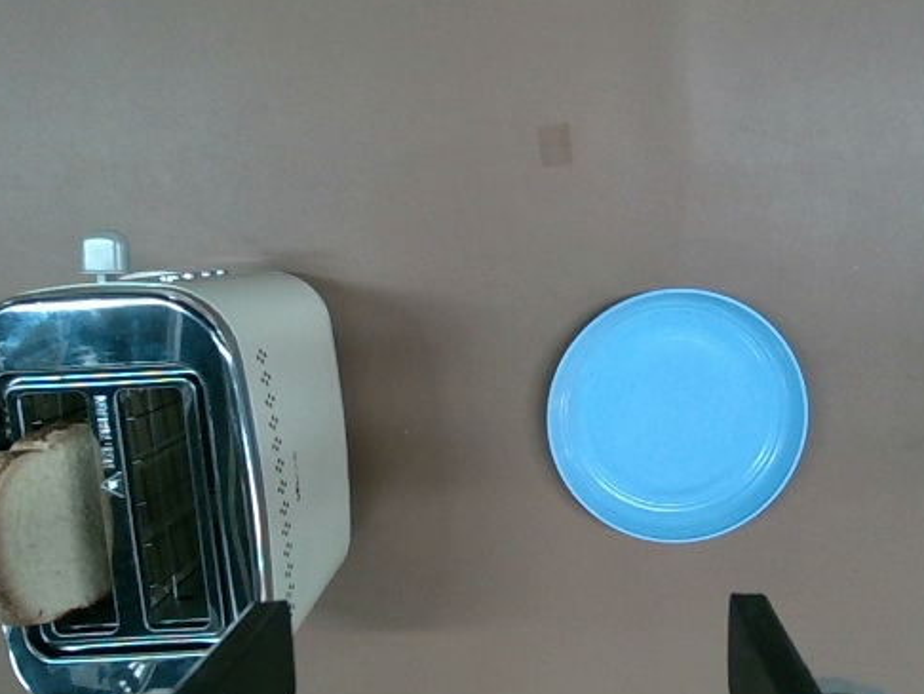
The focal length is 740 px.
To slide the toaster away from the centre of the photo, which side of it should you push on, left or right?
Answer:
right
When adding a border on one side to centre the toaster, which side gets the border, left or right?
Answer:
left
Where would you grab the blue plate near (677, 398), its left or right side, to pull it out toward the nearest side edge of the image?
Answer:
right
